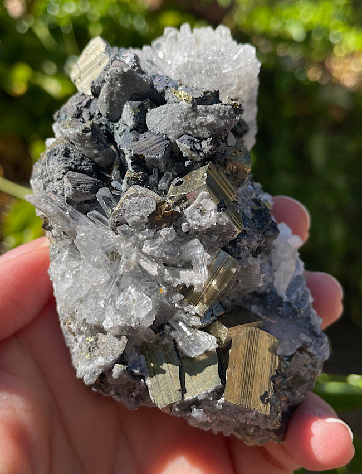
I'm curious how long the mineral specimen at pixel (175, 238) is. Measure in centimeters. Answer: approx. 9.5 cm
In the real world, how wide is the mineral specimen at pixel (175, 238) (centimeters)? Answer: approx. 5.4 cm
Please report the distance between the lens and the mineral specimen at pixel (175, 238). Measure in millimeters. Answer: approx. 155 mm
